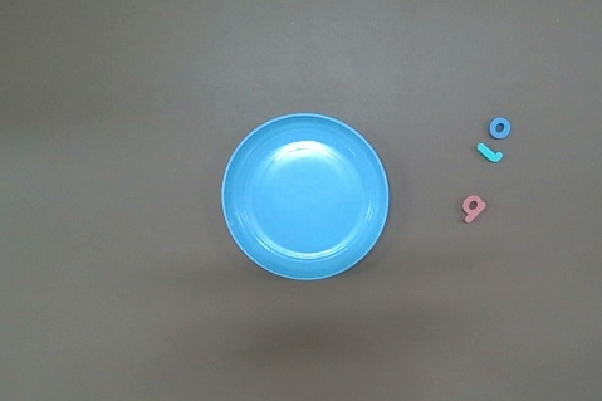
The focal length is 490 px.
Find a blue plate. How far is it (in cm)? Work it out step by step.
Location: (304, 184)
Edge pixels: (305, 113), (305, 279)
Apparent size = 279 - 113 = 166 px
Physical size ≈ 19.8 cm
Depth = focal length * physical size / apparent size = 490 * 19.8 / 166 = 58.4 cm
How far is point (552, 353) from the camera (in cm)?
64.7
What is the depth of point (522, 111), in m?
0.588
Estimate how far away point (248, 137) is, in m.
0.566
